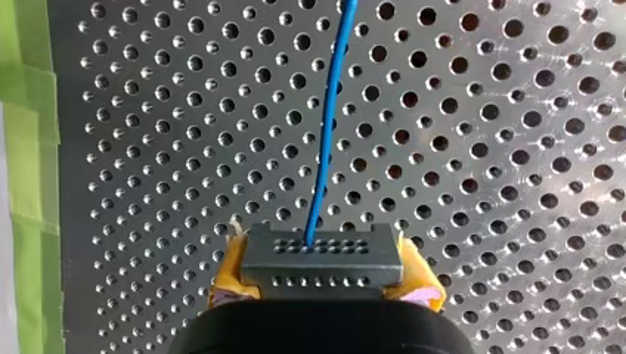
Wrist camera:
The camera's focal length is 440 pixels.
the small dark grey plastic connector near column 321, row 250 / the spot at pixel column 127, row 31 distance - 0.20 metres
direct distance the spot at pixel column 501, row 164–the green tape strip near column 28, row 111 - 0.29 metres
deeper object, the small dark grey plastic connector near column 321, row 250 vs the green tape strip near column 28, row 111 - the green tape strip
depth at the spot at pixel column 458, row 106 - 0.23 metres
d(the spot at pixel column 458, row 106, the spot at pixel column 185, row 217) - 0.18 metres
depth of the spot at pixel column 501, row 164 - 0.23 metres
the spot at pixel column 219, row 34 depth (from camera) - 0.24 metres
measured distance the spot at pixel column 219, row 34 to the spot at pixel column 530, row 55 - 0.16 metres
